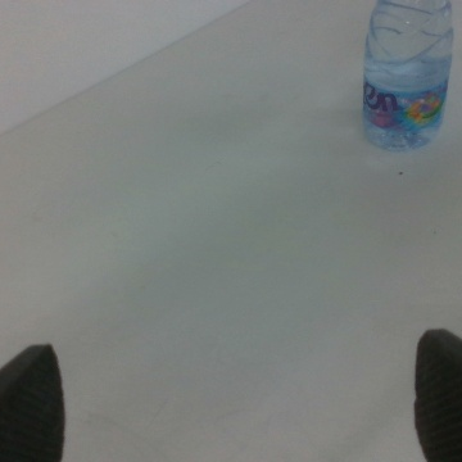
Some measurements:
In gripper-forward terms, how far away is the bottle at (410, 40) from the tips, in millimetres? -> Approx. 328 mm.
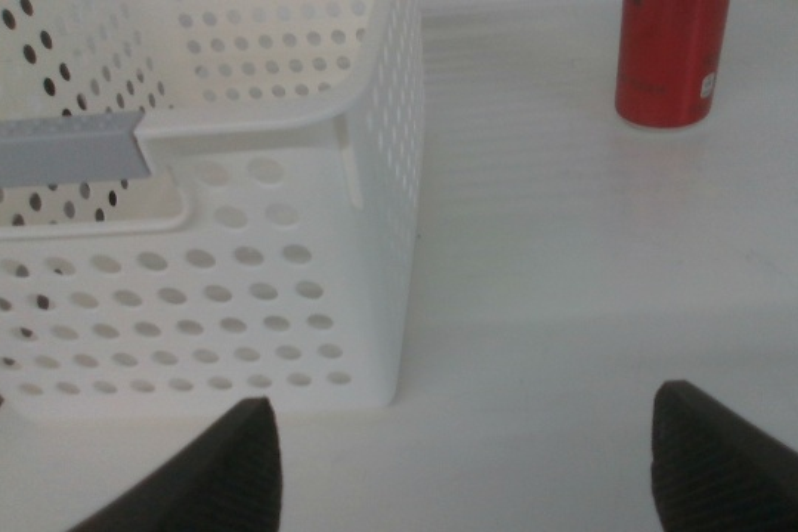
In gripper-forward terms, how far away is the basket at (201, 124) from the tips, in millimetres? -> Approx. 66 mm.
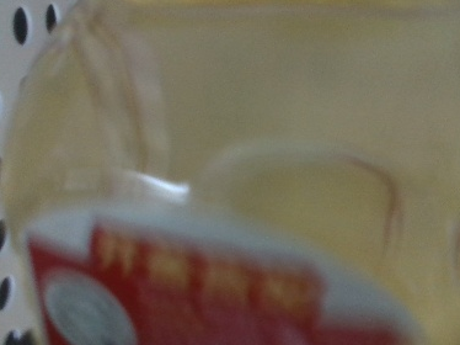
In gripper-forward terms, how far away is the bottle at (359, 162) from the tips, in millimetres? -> Approx. 115 mm.
